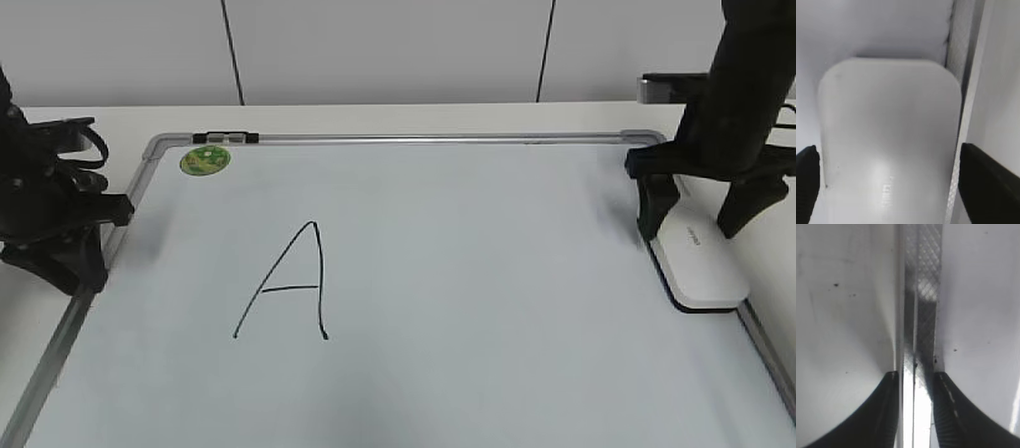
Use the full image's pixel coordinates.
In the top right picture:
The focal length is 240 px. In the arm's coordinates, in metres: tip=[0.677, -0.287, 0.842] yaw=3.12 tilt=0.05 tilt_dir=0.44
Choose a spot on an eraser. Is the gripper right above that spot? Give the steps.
Eraser: at (889, 114)
Spot straight below the gripper: (888, 161)
Gap right in the image ≈ 0.001 m
Gap up in the image ≈ 0.025 m
Image right, in the arm's axes = (cos(yaw), sin(yaw)) = (cos(3.12), sin(3.12)) = (-1.000, 0.022)
Image up, in the arm's axes = (-sin(yaw), cos(yaw)) = (-0.022, -1.000)
Move = gap right * image right + gap up * image up = 0.001 * (-1.000, 0.022) + 0.025 * (-0.022, -1.000) = (-0.002, -0.025) m
Target = tip + move = (0.677, -0.287) + (-0.002, -0.025) = (0.675, -0.312) m
Distance to move = sqrt((-0.002)^2 + (-0.025)^2) = 0.025 m
Lined up (within 0.02 m)? 0.025 >= 0.02, so no
